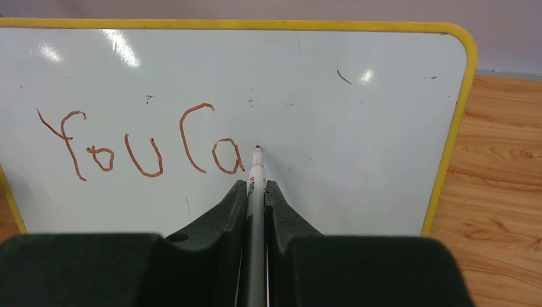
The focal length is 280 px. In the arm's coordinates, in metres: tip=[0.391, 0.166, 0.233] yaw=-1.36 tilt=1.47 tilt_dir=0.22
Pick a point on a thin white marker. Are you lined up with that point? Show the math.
Thin white marker: pixel (255, 176)
Spot straight below the gripper: (275, 269)
Gap right in the image ≈ -0.001 m
Gap up in the image ≈ 0.006 m
Image right, in the arm's axes = (cos(yaw), sin(yaw)) = (cos(-1.36), sin(-1.36)) = (0.209, -0.978)
Image up, in the arm's axes = (-sin(yaw), cos(yaw)) = (0.978, 0.209)
Move = gap right · image right + gap up · image up = -0.001 · (0.209, -0.978) + 0.006 · (0.978, 0.209) = (0.006, 0.002) m
Goal = tip + move = (0.391, 0.166) + (0.006, 0.002) = (0.397, 0.168) m
Length of the move = √(0.006² + 0.002²) = 0.006 m
Lined up (within 0.02 m)? 0.006 < 0.02, so yes
